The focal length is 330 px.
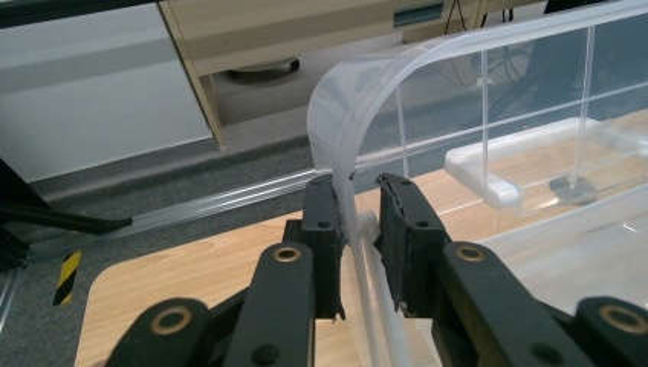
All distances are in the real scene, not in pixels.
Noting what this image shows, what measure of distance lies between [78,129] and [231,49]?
2.022ft

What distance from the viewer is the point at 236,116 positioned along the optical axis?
155.8 centimetres

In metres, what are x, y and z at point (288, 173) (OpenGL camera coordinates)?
(-0.138, 0.035, -1.298)

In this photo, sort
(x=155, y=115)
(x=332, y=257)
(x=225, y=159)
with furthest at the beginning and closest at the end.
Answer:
(x=225, y=159)
(x=155, y=115)
(x=332, y=257)

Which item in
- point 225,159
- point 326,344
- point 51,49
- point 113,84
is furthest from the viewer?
point 225,159

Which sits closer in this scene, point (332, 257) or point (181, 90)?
point (332, 257)

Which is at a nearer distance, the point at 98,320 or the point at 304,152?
the point at 98,320

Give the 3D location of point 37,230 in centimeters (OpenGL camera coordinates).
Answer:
(-102.4, -17.1, -117.5)

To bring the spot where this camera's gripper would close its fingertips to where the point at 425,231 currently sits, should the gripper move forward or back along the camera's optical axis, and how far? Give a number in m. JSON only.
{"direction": "back", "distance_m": 0.037}

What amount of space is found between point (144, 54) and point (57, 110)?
1.190ft

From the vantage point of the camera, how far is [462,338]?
67 millimetres

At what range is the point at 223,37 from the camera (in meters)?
1.15

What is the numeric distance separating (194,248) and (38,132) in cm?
116.4

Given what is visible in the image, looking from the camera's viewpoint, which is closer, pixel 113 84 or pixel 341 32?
pixel 113 84

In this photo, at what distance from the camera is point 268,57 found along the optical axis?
1245 mm

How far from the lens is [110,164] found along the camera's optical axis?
1305 millimetres

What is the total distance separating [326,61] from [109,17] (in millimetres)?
1100

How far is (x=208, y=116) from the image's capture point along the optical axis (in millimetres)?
1306

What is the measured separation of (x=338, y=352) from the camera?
288 millimetres

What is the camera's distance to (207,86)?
1422 millimetres

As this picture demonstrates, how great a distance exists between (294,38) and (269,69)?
0.61m

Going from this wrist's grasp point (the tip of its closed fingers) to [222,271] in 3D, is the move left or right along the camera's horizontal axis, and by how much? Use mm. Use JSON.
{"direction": "left", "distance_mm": 117}

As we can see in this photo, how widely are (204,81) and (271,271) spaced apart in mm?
1425

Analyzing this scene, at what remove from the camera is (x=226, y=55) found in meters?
1.19

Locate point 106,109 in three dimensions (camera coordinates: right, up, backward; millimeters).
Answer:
(-762, 257, -1154)

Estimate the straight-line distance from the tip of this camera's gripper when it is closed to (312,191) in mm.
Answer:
20

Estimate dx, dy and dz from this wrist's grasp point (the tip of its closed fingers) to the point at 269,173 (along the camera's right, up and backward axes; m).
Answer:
(-0.221, 0.041, -1.191)
